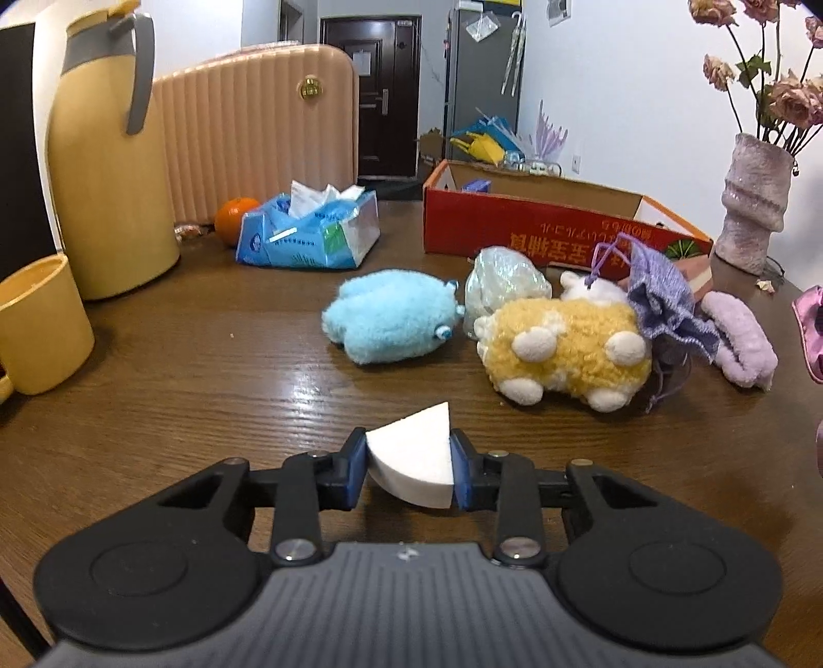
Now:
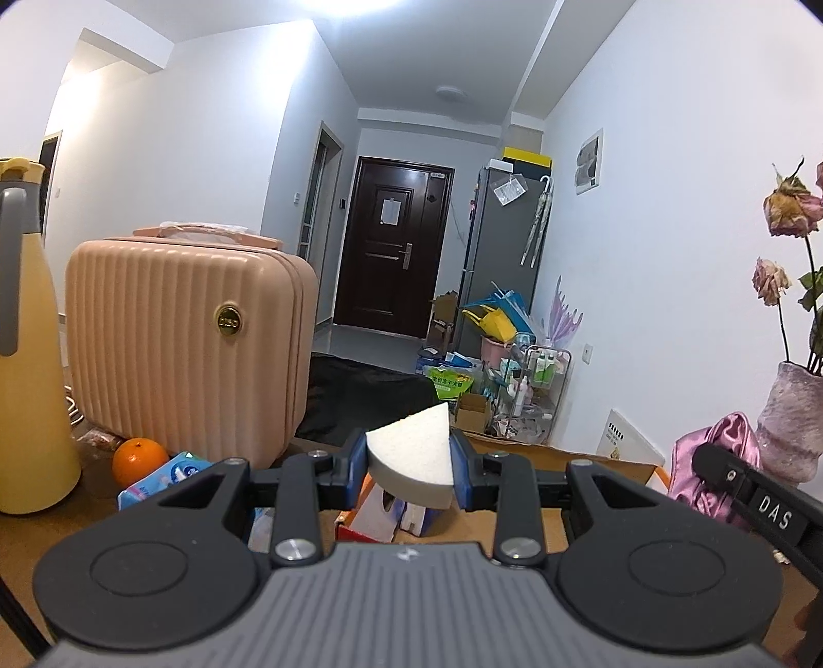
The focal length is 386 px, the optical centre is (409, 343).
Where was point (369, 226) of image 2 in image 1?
hidden
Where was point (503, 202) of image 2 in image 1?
[476, 38]
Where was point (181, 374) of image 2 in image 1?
[269, 141]
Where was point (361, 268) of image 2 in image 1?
hidden
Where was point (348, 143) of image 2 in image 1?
[307, 8]
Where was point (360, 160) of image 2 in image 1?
[322, 21]
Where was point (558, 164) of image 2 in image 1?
[528, 1]
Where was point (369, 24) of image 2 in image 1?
out of view
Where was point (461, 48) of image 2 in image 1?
out of view
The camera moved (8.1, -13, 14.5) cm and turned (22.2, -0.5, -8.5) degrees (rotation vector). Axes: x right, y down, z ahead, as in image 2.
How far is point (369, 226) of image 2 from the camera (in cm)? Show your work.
Match in image 1: hidden, so can't triangulate
Estimated depth ≈ 451.6 cm
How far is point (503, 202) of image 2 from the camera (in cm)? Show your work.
Match in image 1: (476, 38)
Lens distortion: too large to triangulate
Estimated depth ≈ 270.5 cm
